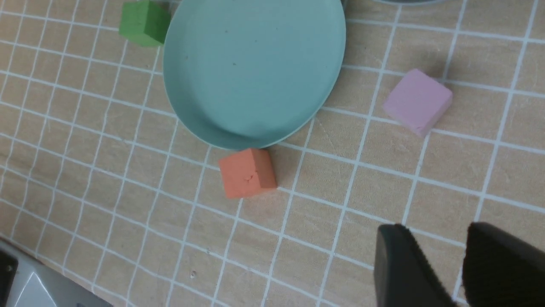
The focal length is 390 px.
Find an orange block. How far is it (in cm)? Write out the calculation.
Pixel: (248, 172)
Edge pixels: (222, 180), (272, 166)
Apparent size = √((272 − 222)² + (180 − 166)²) = 52 px
True size ≈ 4.7 cm
Distance = focal length × true size ÷ apparent size = 390 × 4.7 ÷ 52 = 35.2 cm
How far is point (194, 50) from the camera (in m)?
0.394
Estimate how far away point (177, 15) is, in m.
0.385
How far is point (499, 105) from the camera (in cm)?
29.0
